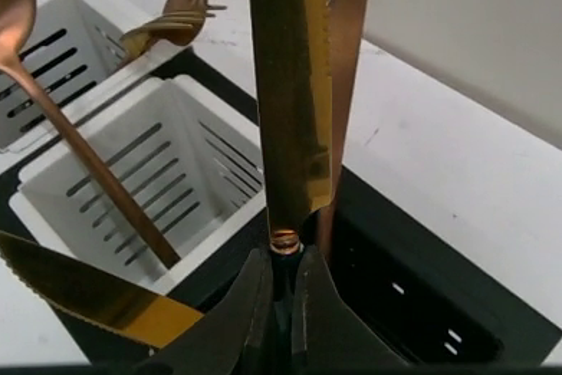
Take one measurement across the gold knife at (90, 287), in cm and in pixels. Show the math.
True size ≈ 1.4 cm
Opposite edges: (79, 317), (98, 269)
Size in the image = √((98 − 79)² + (317 − 269)²) = 52 px
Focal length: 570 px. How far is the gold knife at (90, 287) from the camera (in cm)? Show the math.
Depth = focal length × true size ÷ size in the image = 570 × 1.4 ÷ 52 = 15.3 cm
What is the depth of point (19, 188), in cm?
21.3
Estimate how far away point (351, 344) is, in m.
0.085
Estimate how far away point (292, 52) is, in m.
0.104
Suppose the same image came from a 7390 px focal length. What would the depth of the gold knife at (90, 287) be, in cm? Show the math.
Depth = focal length × true size ÷ size in the image = 7390 × 1.4 ÷ 52 = 199.0 cm
